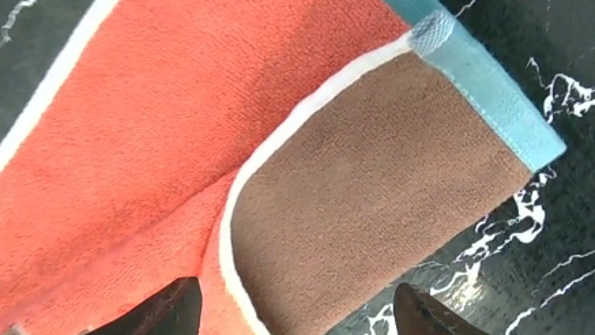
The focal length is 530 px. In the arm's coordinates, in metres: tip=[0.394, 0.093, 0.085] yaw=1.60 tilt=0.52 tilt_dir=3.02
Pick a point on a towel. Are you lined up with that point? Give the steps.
Towel: pixel (237, 27)
Spot straight below the gripper: (286, 224)
Gap right in the picture ≈ -0.017 m
Gap up in the picture ≈ 0.071 m
Picture right, in the arm's axes = (cos(yaw), sin(yaw)) = (cos(1.60), sin(1.60)) = (-0.029, 1.000)
Picture up, in the arm's axes = (-sin(yaw), cos(yaw)) = (-1.000, -0.029)
Move = gap right × picture right + gap up × picture up = -0.017 × (-0.029, 1.000) + 0.071 × (-1.000, -0.029) = (-0.071, -0.019) m
Goal = tip + move = (0.394, 0.093) + (-0.071, -0.019) = (0.323, 0.074) m
Distance to move = √((-0.071)² + (-0.019)²) = 0.073 m
Lined up (within 0.02 m)? 0.073 ≥ 0.02, so no
